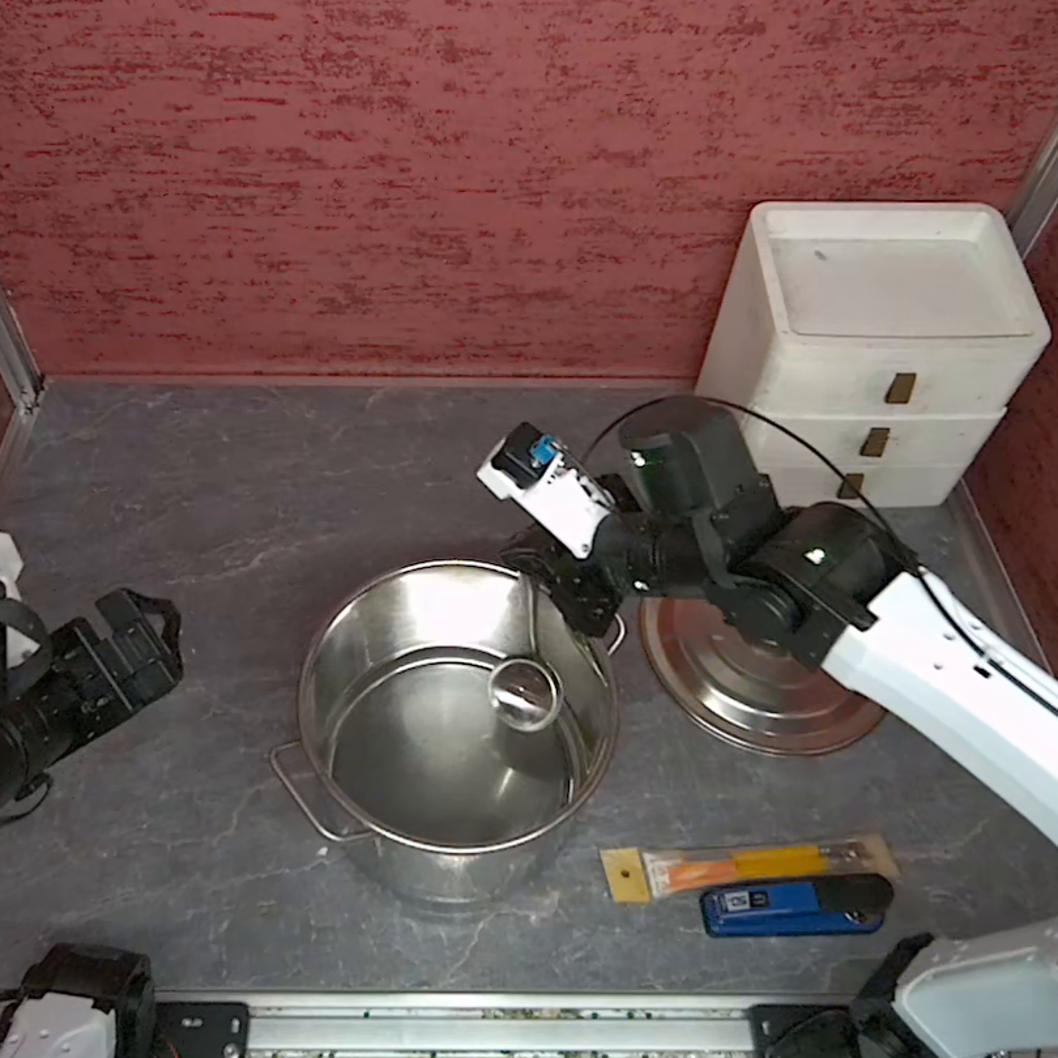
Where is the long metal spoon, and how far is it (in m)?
(226, 775), 0.905 m
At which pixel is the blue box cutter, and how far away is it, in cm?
(818, 903), 78.8 cm
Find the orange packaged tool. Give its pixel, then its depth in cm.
(634, 877), 83.7 cm
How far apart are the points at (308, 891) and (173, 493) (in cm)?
49.3
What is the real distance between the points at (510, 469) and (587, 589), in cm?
10.0
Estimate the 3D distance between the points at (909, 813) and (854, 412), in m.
0.396
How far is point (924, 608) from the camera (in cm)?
48.8
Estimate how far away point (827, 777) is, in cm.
90.6
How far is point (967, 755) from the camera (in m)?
0.478
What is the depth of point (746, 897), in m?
0.801
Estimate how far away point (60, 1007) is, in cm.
63.5
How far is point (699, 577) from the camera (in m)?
0.574
